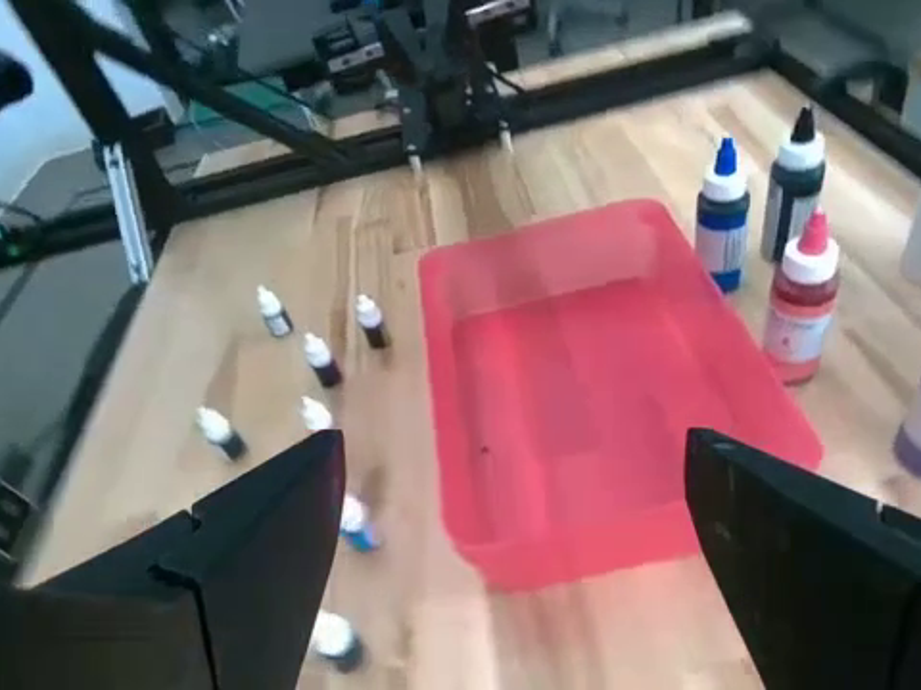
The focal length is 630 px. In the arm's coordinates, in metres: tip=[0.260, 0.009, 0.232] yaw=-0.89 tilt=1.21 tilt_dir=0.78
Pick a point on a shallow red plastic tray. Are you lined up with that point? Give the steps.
Shallow red plastic tray: pixel (595, 355)
Spot straight below the gripper: below the image
Gap right in the image ~ 0.027 m
Gap up in the image ~ 0.261 m
Image right, in the arm's axes = (cos(yaw), sin(yaw)) = (cos(-0.89), sin(-0.89)) = (0.629, -0.777)
Image up, in the arm's axes = (-sin(yaw), cos(yaw)) = (0.777, 0.629)
Move = gap right * image right + gap up * image up = 0.027 * (0.629, -0.777) + 0.261 * (0.777, 0.629) = (0.220, 0.143) m
Goal = tip + move = (0.260, 0.009) + (0.220, 0.143) = (0.480, 0.152) m
Distance to move = sqrt(0.220**2 + 0.143**2) = 0.262 m
Lined up (within 0.02 m)? 0.262 >= 0.02, so no
